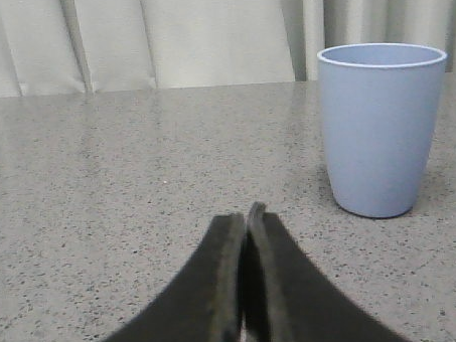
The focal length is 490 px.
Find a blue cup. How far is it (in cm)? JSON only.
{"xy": [381, 89], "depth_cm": 28.6}
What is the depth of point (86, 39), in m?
0.64
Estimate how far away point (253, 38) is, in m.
0.66
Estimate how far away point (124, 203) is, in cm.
36.4
